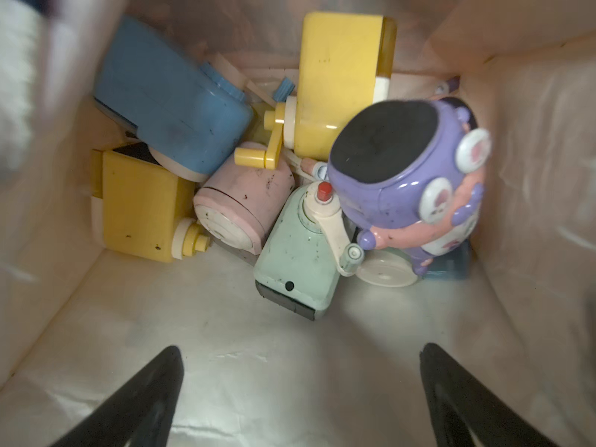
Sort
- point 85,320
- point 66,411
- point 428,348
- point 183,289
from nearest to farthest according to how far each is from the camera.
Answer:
point 428,348 < point 66,411 < point 85,320 < point 183,289

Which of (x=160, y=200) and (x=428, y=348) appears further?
(x=160, y=200)

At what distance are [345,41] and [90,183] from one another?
19.7cm

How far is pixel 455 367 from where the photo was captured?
80mm

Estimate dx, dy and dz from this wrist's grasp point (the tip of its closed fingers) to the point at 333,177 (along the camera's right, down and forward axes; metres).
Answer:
(0.017, -0.071, 0.030)

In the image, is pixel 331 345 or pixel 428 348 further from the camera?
pixel 331 345

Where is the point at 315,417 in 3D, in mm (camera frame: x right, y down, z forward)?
(12, 117, 163)

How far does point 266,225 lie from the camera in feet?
0.545

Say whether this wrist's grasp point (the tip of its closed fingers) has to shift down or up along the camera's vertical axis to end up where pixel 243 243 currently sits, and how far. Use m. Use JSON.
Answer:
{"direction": "up", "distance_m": 0.037}

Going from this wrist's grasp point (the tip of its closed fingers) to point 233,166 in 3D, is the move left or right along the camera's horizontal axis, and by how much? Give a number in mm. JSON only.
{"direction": "left", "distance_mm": 44}

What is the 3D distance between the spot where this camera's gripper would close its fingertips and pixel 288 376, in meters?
0.096

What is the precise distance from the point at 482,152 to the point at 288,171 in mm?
116

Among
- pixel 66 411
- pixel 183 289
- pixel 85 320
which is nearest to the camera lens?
pixel 66 411

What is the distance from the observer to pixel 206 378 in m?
0.175

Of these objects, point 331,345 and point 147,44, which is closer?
point 147,44

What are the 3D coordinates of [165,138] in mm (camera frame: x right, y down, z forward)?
(-86, -52, 162)

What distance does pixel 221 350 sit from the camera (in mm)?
186

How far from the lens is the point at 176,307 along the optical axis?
0.662 feet

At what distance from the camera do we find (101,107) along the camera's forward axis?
0.513 feet

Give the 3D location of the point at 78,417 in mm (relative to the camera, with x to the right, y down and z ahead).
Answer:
(-123, 102, 143)

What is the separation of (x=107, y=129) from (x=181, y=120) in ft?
0.192

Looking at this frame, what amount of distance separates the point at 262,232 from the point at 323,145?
0.069m

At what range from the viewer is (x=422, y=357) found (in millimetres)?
96

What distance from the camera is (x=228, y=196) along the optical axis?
0.157 m

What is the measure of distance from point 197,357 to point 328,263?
4.56 inches

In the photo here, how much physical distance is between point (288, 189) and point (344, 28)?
10.0 cm

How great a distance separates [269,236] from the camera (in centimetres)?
17.0
